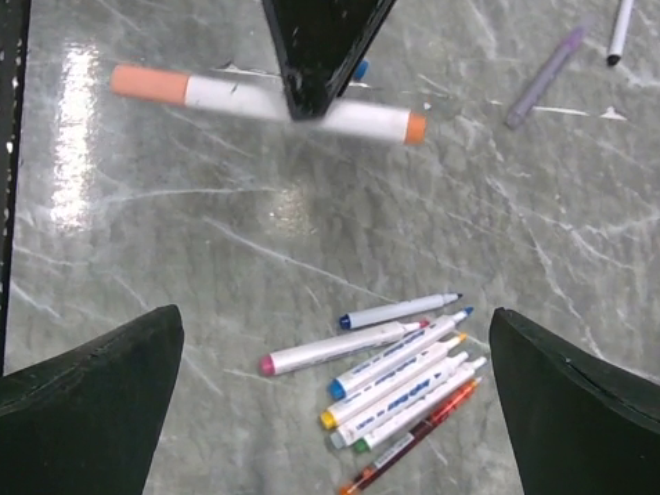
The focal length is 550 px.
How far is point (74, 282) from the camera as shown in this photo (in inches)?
12.46

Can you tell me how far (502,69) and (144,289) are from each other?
0.297 metres

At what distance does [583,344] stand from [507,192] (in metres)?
0.126

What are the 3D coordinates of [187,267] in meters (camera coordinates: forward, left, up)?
(0.332, 0.086, -0.012)

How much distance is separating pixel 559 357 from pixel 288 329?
251 mm

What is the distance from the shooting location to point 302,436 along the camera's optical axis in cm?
33.6

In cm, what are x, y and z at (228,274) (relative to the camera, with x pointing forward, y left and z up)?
(33.8, 6.2, -1.7)

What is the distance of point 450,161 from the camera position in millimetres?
383

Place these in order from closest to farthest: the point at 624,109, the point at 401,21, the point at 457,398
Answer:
1. the point at 457,398
2. the point at 401,21
3. the point at 624,109

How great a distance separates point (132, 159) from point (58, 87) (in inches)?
2.32

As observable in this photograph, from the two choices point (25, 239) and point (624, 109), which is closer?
point (25, 239)

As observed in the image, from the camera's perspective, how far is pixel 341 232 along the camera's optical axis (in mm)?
358

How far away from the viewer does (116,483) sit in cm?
11.4

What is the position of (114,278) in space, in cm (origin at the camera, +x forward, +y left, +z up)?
(32.2, 12.6, -1.8)

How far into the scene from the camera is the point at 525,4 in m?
0.416

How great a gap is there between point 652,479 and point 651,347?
0.399 metres

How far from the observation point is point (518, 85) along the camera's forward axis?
405 mm

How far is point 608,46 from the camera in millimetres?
430

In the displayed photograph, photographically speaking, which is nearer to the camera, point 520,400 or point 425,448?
point 520,400

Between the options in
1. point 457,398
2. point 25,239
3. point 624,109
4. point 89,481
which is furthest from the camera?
point 624,109

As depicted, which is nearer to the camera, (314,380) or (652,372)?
(314,380)

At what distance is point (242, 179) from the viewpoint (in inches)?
13.66

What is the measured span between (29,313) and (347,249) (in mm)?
190
